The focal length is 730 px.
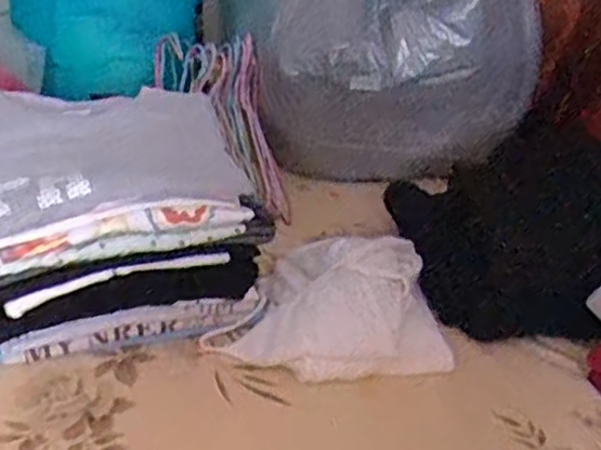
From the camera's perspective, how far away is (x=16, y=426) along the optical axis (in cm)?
69.3

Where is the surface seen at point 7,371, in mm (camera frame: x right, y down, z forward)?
(-305, 152, 758)

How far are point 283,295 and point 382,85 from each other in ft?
1.058

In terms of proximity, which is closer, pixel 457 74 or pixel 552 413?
pixel 552 413

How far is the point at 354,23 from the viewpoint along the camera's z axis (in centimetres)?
95.7

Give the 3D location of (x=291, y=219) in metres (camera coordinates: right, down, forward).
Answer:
(-0.012, -0.009, 1.050)

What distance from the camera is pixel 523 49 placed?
3.388 ft

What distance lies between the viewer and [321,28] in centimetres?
99.0

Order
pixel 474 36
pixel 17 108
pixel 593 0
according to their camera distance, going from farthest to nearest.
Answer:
pixel 593 0 > pixel 474 36 > pixel 17 108

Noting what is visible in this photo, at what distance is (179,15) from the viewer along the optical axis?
130.2 centimetres

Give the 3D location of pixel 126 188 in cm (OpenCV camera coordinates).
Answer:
(-17.2, -3.6, 72.0)

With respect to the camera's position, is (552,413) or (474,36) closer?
(552,413)

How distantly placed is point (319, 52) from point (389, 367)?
17.75 inches

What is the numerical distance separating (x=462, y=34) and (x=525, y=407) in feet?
1.544

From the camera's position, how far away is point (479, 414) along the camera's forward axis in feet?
2.440

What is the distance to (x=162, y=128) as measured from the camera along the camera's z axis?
0.826 metres

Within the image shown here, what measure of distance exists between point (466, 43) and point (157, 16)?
58.1 cm

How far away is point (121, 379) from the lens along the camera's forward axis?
755mm

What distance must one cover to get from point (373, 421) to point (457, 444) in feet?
0.277

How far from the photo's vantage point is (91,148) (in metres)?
0.755

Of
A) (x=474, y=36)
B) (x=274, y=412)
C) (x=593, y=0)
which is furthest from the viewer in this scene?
(x=593, y=0)

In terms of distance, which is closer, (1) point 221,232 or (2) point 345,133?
(1) point 221,232

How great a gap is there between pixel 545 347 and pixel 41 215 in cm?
56.3
